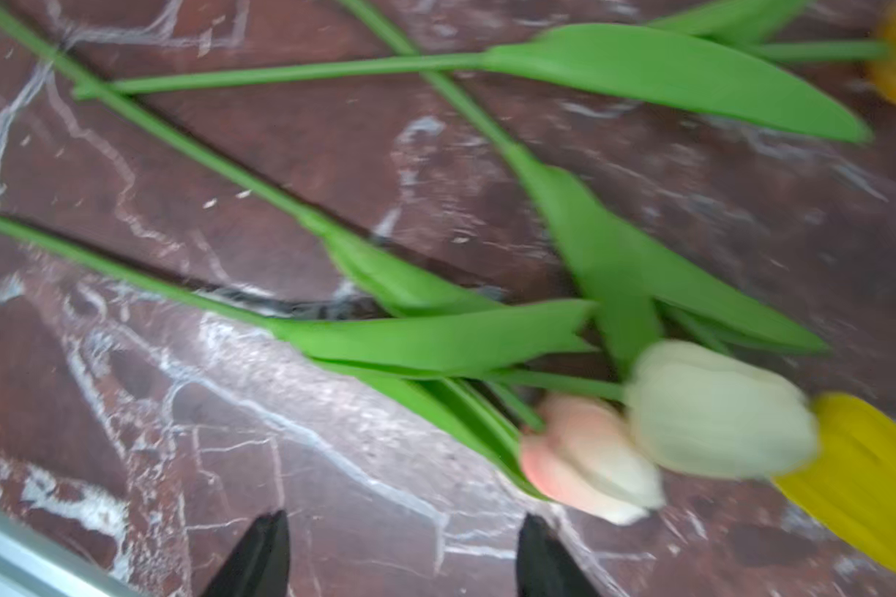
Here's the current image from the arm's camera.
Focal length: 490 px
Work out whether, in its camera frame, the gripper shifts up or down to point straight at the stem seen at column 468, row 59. Up.
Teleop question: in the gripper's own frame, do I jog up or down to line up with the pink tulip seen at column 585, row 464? Down.
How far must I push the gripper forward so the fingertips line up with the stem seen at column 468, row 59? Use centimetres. Approximately 13.3 cm.
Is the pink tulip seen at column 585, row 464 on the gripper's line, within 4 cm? No.
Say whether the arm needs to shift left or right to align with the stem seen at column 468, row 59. Right.
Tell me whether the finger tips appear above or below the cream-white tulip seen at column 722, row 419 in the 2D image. Below.
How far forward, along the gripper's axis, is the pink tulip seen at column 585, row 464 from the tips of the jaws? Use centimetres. Approximately 4.8 cm.
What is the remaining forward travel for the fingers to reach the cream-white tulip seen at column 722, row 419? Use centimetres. Approximately 4.4 cm.
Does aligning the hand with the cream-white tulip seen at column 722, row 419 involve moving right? Yes.
